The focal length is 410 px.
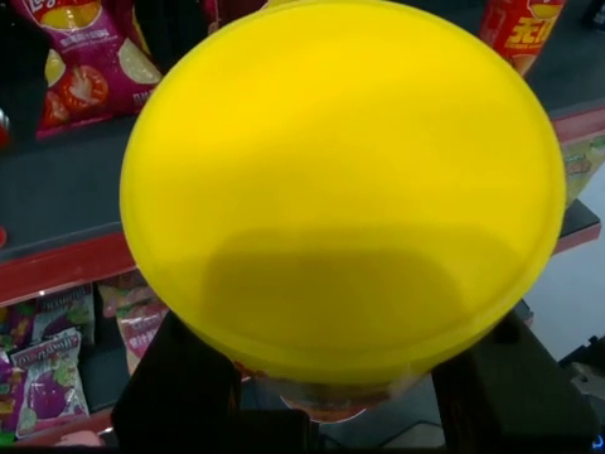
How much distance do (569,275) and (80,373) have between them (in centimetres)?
153.4

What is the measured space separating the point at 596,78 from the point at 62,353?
0.907 meters

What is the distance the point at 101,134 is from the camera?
0.449 meters

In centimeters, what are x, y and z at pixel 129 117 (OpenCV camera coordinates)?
(-20.0, -12.5, 47.1)

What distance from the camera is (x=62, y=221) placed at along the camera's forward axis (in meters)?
0.363

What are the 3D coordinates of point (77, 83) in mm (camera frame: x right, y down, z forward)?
(-239, -152, 432)

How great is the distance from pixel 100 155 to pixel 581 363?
55.2 cm

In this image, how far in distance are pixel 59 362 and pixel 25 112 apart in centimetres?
41.0

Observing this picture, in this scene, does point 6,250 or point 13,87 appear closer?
point 6,250

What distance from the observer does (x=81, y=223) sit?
1.180 ft

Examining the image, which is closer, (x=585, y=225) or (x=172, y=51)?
(x=172, y=51)

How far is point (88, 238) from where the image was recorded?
347 mm

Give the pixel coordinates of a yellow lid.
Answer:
[343, 188]

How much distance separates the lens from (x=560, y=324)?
1.359m

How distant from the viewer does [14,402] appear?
24.86 inches

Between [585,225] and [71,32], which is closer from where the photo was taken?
[71,32]

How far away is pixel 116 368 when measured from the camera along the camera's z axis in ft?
2.268

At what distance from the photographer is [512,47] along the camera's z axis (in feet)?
1.408
